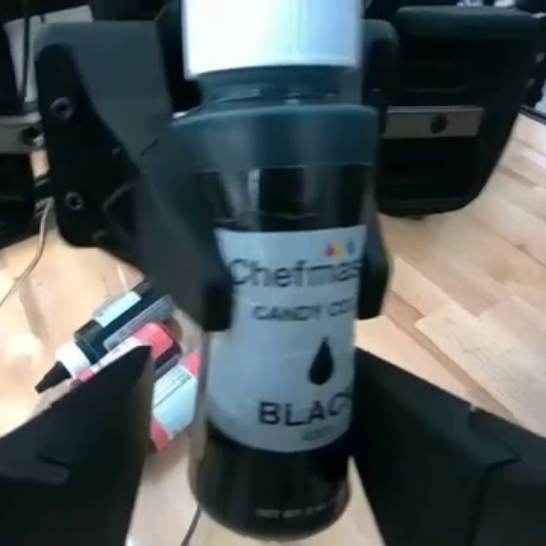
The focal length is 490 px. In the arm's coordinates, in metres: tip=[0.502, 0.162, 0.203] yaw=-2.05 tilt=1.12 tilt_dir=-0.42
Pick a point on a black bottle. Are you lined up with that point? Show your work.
Black bottle: pixel (279, 138)
Going straight down, the gripper lands at: (246, 363)
Offset right in the picture ≈ 0.008 m
Offset up in the picture ≈ 0.001 m
Picture right, in the arm's axes = (cos(yaw), sin(yaw)) = (cos(-2.05), sin(-2.05)) = (-0.461, -0.887)
Picture up, in the arm's axes = (-sin(yaw), cos(yaw)) = (0.887, -0.461)
Move = offset right × picture right + offset up × picture up = 0.008 × (-0.461, -0.887) + 0.001 × (0.887, -0.461) = (-0.003, -0.008) m
Target = tip + move = (0.502, 0.162) + (-0.003, -0.008) = (0.499, 0.154) m
Distance to move = √((-0.003)² + (-0.008)²) = 0.009 m
Lined up (within 0.02 m)? 0.009 < 0.02, so yes
